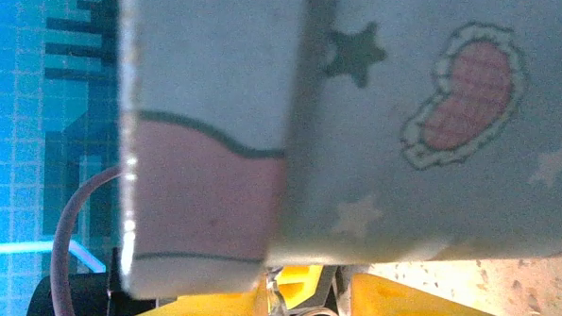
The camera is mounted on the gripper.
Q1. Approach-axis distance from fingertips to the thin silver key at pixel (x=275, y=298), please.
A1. 1.1 inches

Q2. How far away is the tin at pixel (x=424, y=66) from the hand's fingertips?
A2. 2.7 inches

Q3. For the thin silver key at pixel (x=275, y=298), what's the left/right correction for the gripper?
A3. left: 0.5 inches

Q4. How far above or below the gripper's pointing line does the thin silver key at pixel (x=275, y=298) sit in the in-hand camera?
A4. down: 1.3 inches

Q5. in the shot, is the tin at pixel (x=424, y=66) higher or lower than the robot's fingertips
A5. higher

